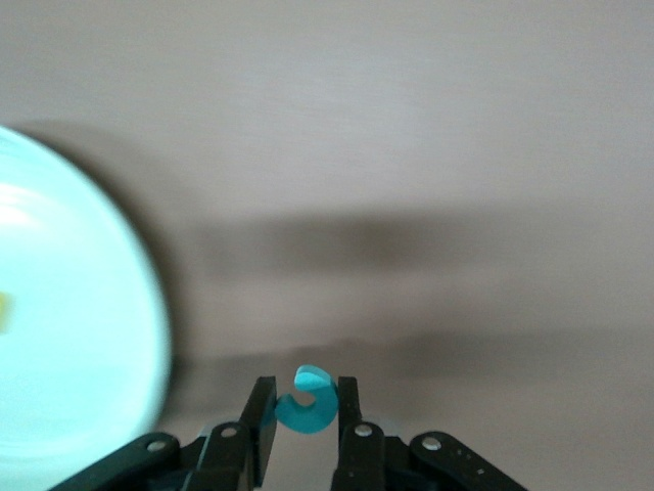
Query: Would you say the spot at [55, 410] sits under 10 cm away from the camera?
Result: No.
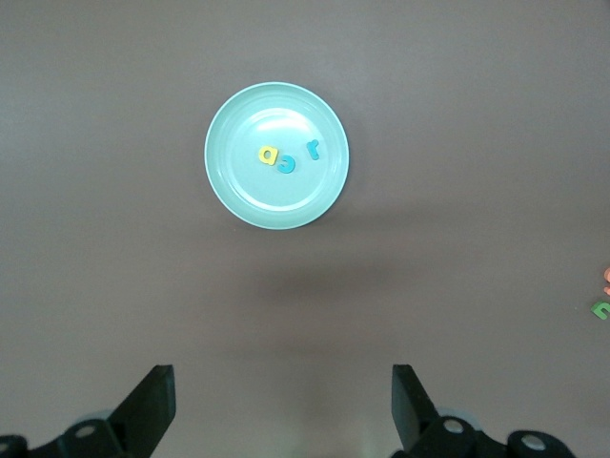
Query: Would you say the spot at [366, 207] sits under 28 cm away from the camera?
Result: No.
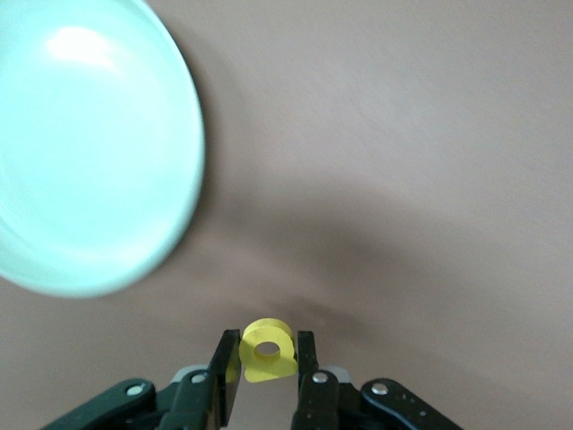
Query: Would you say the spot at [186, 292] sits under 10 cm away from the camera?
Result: No.
